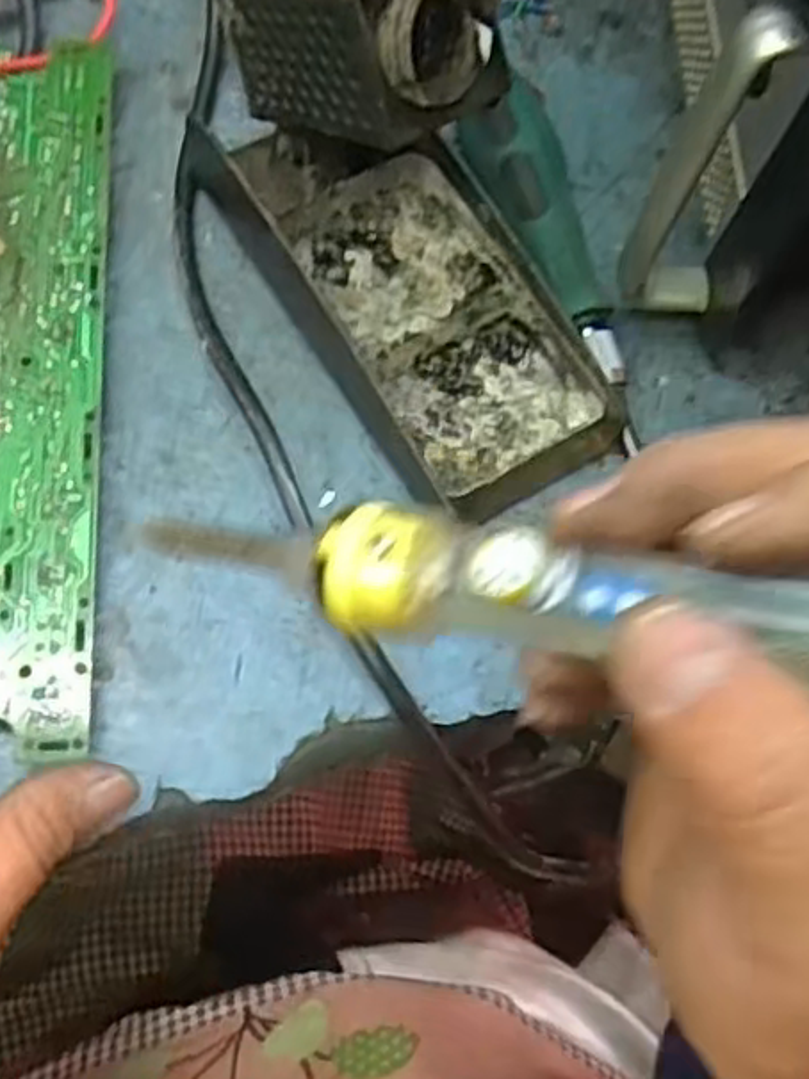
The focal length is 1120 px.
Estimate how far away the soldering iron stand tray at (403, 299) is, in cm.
36.6
